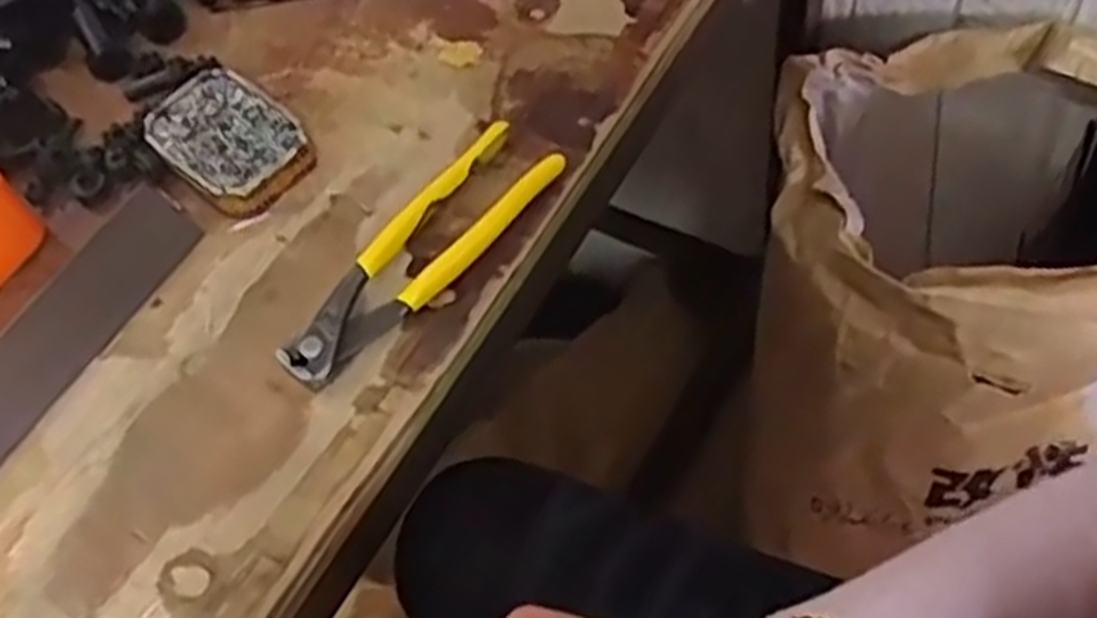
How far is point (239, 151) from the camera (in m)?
0.537
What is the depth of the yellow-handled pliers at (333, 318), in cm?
50.0
